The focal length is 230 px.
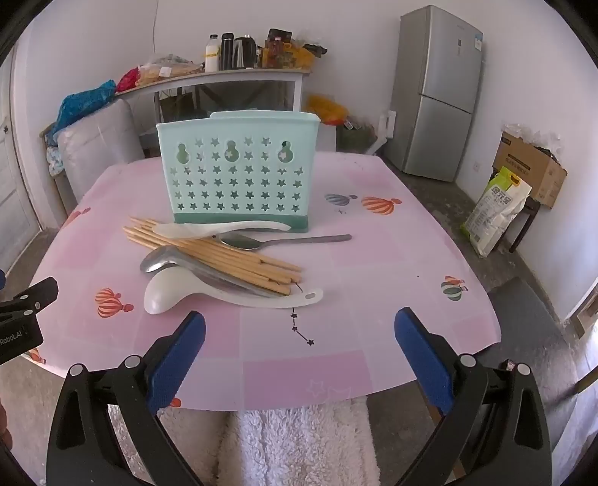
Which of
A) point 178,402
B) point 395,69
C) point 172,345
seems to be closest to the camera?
point 172,345

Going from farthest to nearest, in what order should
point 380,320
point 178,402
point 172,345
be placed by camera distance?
1. point 380,320
2. point 178,402
3. point 172,345

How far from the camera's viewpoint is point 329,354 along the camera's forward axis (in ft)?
0.565

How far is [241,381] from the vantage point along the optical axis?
0.148 m

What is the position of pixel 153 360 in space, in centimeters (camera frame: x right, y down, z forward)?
(-5.1, 4.1, 6.3)

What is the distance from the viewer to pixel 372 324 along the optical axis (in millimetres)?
198

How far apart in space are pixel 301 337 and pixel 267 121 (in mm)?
205

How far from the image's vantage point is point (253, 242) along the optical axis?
272mm

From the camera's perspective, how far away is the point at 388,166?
1.930m

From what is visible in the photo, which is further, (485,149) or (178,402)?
(485,149)

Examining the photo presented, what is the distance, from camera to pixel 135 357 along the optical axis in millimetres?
62

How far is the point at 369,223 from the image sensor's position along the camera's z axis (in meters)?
0.332

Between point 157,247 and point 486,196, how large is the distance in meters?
1.506

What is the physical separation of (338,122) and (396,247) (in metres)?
1.828

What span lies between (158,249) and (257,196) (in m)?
0.131

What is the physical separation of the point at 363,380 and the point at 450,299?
0.148m

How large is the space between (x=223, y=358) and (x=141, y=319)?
3.57 inches

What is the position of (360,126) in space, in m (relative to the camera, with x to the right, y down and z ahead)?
(0.563, -1.064, 1.902)

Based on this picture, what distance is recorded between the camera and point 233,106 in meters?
1.713

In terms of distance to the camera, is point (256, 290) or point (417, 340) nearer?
point (417, 340)

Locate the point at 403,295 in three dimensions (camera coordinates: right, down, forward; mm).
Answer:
(112, 55, 228)

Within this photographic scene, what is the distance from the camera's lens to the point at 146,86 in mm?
796

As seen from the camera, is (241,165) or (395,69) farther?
(395,69)
